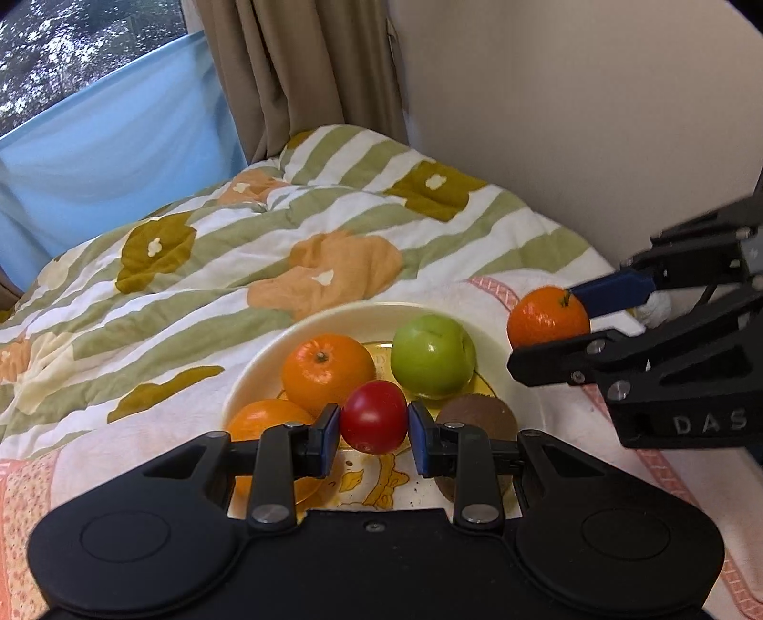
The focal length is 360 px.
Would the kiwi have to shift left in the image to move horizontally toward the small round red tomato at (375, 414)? yes
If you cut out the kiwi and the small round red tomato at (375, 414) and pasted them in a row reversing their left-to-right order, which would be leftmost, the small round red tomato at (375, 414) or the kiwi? the kiwi
